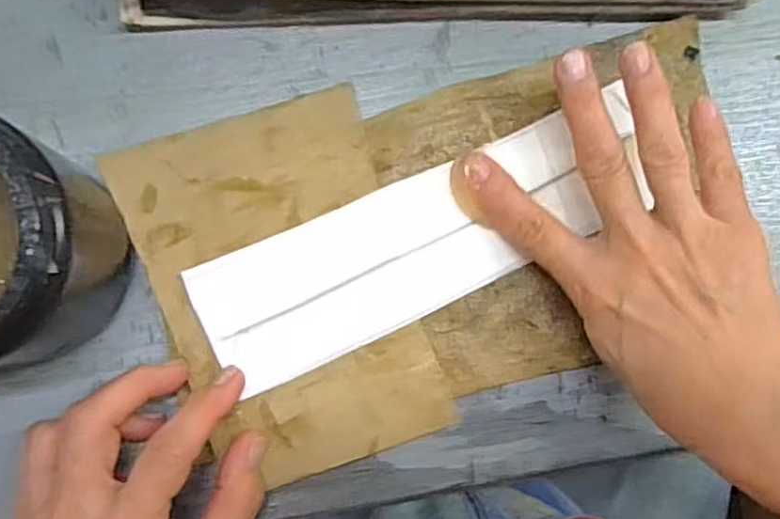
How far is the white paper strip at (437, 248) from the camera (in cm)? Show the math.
Edges: (205, 338), (636, 148)
Real span ~ 23.1 cm
Span in the image = sqrt((636 - 205)**2 + (338 - 148)**2) = 471 px
Focal length ~ 690 px
Distance = focal length * real span / span in the image = 690 * 23.1 / 471 = 33.8 cm
